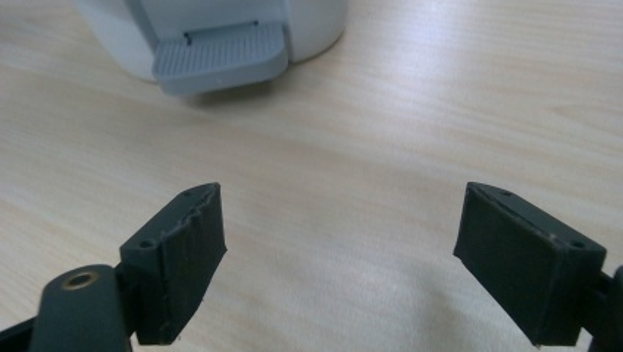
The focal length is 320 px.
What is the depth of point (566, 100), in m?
0.171
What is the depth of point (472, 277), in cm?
12.3
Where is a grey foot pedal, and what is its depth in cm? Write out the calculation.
Position in the image: (224, 57)
Opposite edges: (152, 70), (284, 46)
Size in pixels = √((284 − 152)² + (70 − 46)²) = 134 px
Real size ≈ 6.7 cm
Depth = focal length × real size / size in pixels = 320 × 6.7 / 134 = 16.0 cm
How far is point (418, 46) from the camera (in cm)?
20.5
